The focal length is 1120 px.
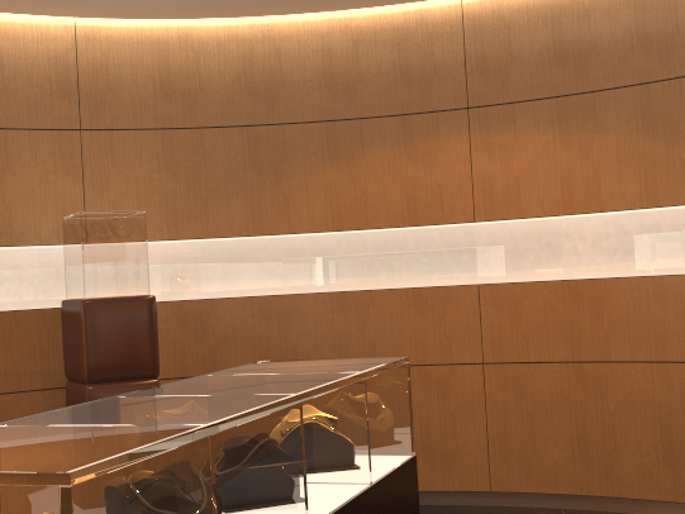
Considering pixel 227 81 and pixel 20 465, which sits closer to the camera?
pixel 20 465

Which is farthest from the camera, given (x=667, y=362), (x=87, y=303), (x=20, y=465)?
(x=667, y=362)

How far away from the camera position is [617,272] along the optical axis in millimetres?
7015

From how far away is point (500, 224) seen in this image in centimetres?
735

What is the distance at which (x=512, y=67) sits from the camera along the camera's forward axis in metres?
7.31

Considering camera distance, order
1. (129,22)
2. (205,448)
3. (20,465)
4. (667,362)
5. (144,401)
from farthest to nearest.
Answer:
(129,22)
(667,362)
(144,401)
(205,448)
(20,465)

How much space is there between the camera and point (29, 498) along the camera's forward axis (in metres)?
1.94

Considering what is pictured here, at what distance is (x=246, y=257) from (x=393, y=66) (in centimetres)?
161

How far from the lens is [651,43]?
686 cm

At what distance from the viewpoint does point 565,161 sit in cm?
717

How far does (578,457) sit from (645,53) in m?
2.50

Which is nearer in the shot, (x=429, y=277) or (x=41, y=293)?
(x=41, y=293)

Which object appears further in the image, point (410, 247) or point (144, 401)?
point (410, 247)

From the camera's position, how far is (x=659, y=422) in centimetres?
688

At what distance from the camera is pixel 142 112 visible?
7.38m

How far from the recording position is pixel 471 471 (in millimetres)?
7405

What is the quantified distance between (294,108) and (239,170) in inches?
22.0

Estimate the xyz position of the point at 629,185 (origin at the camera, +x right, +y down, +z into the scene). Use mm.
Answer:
(1727, -432, 6956)

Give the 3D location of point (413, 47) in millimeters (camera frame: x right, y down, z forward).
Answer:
(465, -1388, 7515)

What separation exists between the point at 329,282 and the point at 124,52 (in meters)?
2.05

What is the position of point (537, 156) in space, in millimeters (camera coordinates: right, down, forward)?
(1228, -637, 7248)

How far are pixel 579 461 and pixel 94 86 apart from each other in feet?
12.8

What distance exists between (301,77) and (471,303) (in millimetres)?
1882
